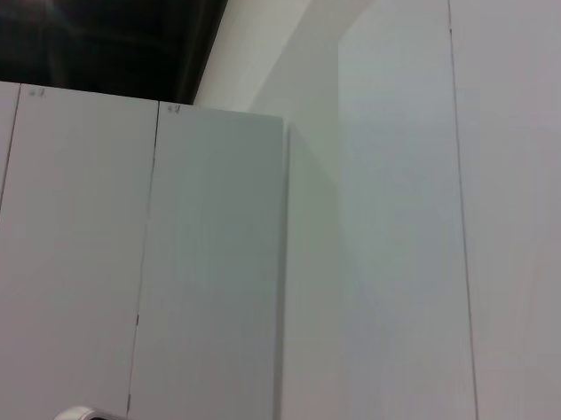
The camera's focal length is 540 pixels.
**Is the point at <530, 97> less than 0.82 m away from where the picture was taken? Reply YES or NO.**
YES

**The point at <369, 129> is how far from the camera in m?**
0.88

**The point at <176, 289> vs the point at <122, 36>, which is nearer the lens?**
point at <176, 289>

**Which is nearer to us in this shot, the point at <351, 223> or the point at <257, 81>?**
point at <351, 223>

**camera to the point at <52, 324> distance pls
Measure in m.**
1.25

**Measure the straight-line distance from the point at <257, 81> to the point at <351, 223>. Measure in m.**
0.96

